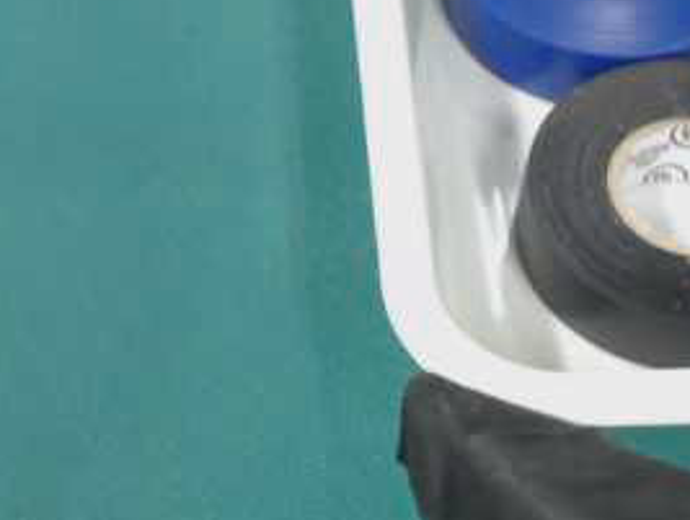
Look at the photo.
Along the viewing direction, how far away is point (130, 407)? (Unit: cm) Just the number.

34.3

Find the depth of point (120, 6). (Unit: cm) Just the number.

41.1

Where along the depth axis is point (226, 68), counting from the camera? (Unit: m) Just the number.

0.400

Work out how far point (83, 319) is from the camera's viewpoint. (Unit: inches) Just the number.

14.0

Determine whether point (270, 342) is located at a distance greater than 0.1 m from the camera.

Yep

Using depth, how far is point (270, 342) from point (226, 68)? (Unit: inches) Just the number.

3.1

